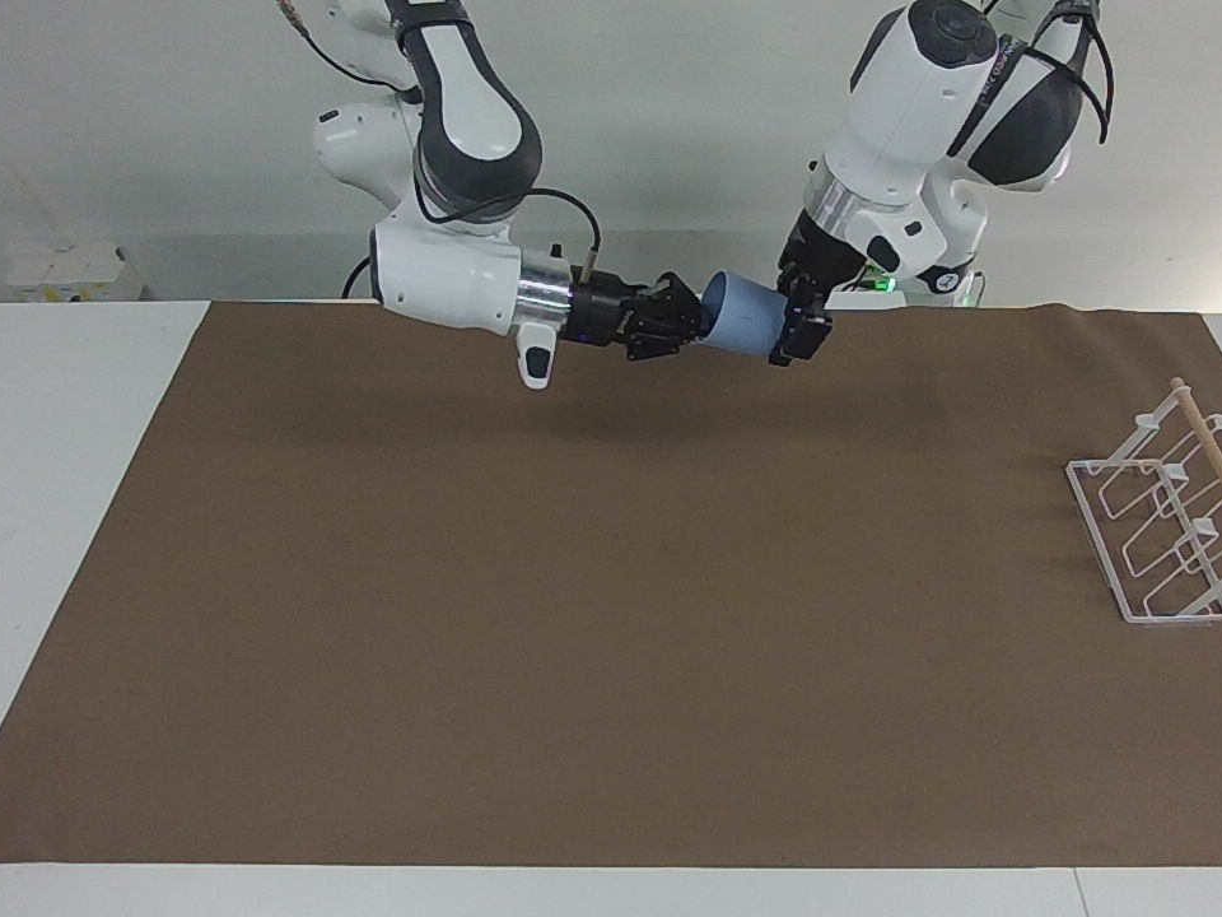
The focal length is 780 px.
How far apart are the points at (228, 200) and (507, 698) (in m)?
1.486
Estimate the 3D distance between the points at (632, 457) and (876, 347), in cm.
42.5
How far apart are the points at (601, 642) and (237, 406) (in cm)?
63.8
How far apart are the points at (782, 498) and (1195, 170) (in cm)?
149.7
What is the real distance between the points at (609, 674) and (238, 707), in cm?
40.8
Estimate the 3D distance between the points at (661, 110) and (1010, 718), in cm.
133.6
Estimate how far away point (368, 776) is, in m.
0.826
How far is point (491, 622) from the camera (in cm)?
92.8
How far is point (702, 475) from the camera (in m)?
1.057
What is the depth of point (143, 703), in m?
0.863
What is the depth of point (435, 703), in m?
0.873
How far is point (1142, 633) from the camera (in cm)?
93.3
